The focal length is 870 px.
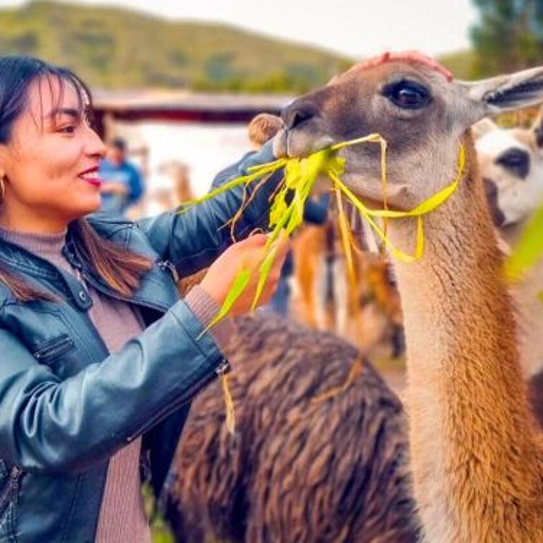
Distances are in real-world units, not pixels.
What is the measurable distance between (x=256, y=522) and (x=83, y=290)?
1658mm

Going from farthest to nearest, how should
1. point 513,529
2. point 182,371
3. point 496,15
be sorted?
point 496,15, point 513,529, point 182,371

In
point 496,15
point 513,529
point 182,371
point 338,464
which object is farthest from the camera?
point 496,15

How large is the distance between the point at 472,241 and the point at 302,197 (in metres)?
0.59

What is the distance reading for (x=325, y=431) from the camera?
2.98 metres

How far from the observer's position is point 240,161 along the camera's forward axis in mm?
2097

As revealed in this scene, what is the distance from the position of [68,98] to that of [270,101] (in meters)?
13.3

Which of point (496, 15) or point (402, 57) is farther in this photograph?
point (496, 15)

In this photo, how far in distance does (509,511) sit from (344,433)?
112cm

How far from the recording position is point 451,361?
1952mm

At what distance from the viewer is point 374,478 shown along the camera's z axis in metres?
2.87

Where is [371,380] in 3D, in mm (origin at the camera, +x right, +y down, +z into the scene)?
(369, 402, 3195)

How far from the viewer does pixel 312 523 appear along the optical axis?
2.90 metres

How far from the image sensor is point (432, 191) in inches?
82.2

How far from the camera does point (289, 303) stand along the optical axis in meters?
8.45

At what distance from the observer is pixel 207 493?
317 cm

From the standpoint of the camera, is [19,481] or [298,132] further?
[298,132]

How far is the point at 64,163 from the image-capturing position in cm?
159

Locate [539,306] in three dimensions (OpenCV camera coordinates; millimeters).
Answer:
(1075, 146, 3556)

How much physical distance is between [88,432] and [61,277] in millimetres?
471

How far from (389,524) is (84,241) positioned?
1.53 m

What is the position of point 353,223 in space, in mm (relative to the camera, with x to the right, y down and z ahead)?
(201, -119, 2182)

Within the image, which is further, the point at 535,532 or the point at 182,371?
the point at 535,532
